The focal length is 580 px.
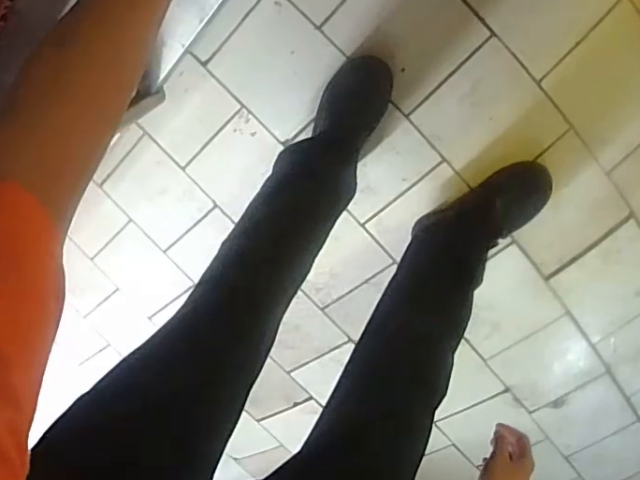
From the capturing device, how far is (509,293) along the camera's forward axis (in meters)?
1.086

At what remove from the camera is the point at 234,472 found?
5.242 ft

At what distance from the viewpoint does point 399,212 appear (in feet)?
3.460

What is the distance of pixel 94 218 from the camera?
1275 millimetres

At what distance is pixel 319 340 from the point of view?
1.268 metres

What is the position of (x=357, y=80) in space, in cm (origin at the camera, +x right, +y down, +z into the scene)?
(6.7, -25.3, 91.9)

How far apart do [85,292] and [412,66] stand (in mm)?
990

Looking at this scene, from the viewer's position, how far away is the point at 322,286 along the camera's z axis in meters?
1.186

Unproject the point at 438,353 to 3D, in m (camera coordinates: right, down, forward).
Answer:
(0.143, 0.134, 0.661)

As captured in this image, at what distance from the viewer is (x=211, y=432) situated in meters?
0.546

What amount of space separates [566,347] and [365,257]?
48.6 centimetres

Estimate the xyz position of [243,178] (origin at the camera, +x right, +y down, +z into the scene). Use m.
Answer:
(-0.148, -0.118, 1.096)

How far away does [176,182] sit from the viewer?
3.730 feet

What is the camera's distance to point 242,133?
1044 millimetres
